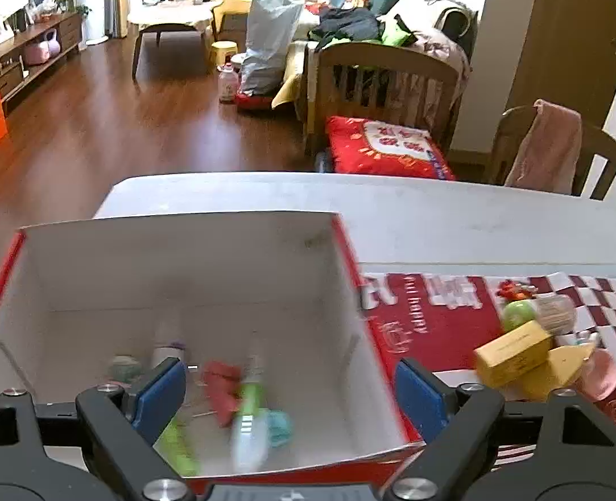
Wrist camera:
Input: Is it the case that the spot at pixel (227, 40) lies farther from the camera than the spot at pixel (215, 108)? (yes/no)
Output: Yes
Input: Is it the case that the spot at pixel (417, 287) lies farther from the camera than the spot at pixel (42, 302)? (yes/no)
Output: Yes
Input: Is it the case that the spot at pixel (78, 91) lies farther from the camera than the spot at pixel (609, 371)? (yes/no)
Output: Yes
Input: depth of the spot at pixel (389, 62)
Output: 4.0 feet
